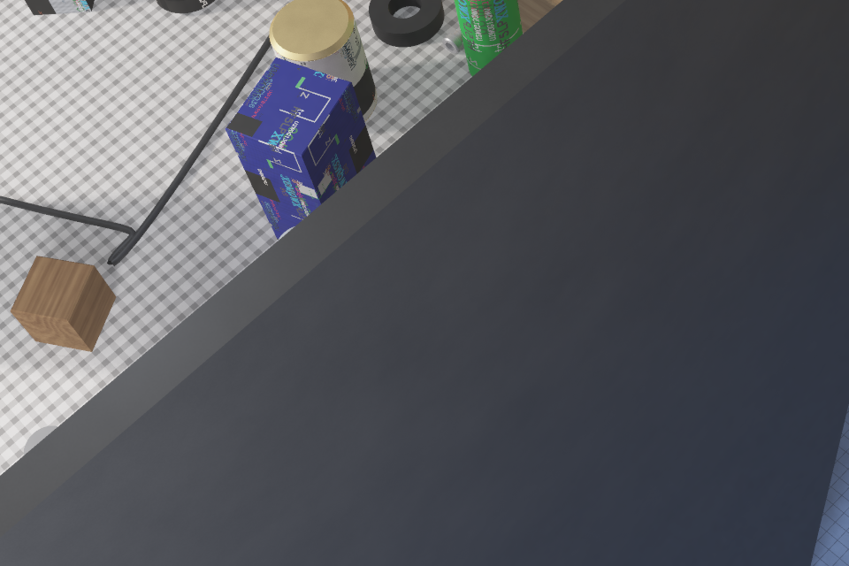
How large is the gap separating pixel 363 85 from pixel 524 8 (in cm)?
27.3

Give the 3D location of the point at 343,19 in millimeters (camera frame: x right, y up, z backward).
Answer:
(-68, 222, -1142)

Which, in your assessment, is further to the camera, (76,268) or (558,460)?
(76,268)

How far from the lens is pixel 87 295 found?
1122 mm

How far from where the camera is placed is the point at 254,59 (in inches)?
50.19

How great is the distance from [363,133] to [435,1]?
0.903 feet

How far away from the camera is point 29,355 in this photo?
3.781 ft

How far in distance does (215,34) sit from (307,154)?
0.392 meters

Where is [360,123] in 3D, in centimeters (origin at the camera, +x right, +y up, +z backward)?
(-4.8, 12.0, -102.2)

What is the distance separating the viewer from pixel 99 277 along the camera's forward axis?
3.724ft

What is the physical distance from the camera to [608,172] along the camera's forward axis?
634mm

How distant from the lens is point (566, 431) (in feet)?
2.619

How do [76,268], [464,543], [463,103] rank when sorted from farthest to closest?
[76,268], [464,543], [463,103]

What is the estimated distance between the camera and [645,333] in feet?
2.603

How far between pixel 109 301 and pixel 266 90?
272mm

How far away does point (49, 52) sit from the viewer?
1.333 metres

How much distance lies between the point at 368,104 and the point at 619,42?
2.155 ft

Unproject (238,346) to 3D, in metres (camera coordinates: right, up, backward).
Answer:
(-0.069, -0.024, -0.505)

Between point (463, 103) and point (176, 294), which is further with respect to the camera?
point (176, 294)

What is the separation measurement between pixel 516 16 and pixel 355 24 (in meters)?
0.138

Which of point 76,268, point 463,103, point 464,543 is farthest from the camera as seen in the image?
point 76,268

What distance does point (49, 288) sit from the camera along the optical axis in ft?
3.665

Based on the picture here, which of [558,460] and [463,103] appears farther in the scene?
[558,460]
